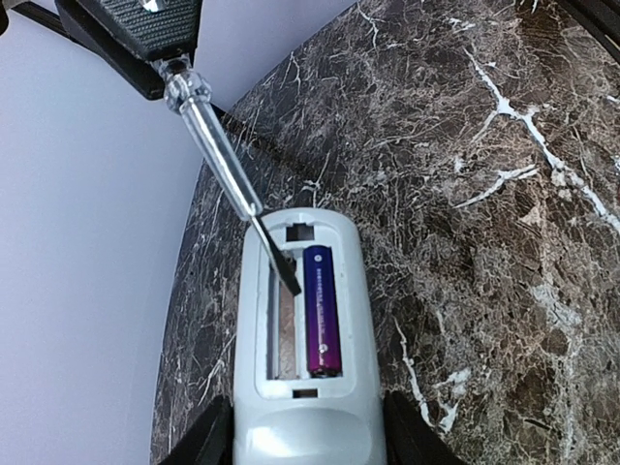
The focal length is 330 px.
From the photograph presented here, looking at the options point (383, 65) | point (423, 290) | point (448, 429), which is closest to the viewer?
point (448, 429)

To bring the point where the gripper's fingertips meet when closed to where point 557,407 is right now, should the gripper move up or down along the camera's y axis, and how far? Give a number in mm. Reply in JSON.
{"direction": "down", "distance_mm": 45}

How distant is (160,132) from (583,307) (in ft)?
2.696

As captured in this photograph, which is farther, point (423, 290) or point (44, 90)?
point (44, 90)

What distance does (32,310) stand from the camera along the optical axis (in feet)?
1.380

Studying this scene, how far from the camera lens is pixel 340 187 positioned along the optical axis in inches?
13.62

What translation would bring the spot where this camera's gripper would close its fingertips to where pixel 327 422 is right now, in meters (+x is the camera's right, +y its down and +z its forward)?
(0.004, -0.005, -0.016)

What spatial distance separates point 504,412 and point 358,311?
14.3 cm

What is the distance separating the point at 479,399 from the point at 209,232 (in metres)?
0.476

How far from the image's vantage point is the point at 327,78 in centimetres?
46.1

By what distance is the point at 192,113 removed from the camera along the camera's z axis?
78mm

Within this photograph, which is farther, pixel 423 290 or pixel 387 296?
pixel 387 296

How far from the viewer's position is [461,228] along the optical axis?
8.91 inches

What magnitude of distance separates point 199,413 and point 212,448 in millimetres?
378

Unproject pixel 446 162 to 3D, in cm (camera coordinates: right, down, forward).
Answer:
(12.1, -6.0, 25.7)

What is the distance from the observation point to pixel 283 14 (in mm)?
594

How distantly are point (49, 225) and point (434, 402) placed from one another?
634mm

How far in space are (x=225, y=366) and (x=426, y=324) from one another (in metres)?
0.259

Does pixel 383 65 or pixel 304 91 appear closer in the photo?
pixel 383 65

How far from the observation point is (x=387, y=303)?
0.251 m

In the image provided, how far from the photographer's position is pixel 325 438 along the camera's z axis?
0.074 m

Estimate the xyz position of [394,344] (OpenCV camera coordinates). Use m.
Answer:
(0.069, 0.082, 0.231)

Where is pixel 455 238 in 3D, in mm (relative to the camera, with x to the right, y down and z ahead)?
(113, 4, 227)

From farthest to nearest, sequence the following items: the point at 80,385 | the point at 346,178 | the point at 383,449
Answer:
the point at 80,385
the point at 346,178
the point at 383,449

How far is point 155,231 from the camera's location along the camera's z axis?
643 millimetres

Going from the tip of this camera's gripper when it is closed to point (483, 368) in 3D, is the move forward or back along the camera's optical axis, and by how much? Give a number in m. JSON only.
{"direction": "forward", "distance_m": 0.084}

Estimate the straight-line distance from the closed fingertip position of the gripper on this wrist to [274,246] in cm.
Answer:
5.5
